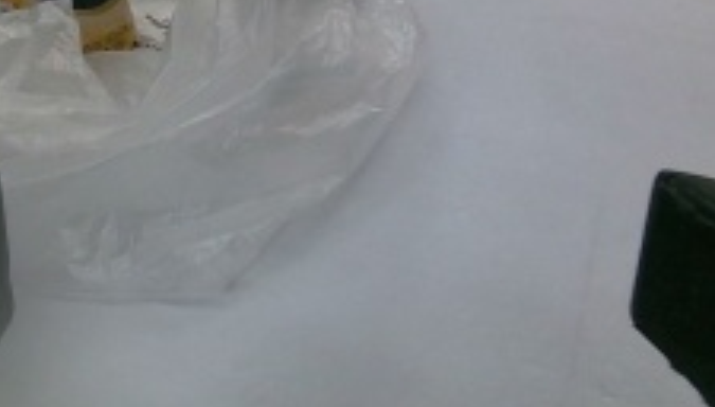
Q1. How far does point x=503, y=170 lie from the point of view of this shot?
A1. Approx. 24.4 cm

Q2. How far does point x=411, y=173 lie from the point of view of this shot?
A2. Approx. 24.5 cm

Q3. How far does point x=621, y=52 lie from the point of view of this shot?
A3. Approx. 29.1 cm

Q4. How far does point x=398, y=62 lie from the point of view of this shot?
A4. Approx. 28.3 cm

Q5. How far does point x=424, y=376 lie from the point of view of this shot?
A5. Approx. 18.9 cm

Q6. How far does point x=576, y=341 lie from the point of view of this shot?
A6. Approx. 19.6 cm

Q7. Distance from point x=503, y=170 to point x=621, y=52?
A7. Approx. 8.8 cm

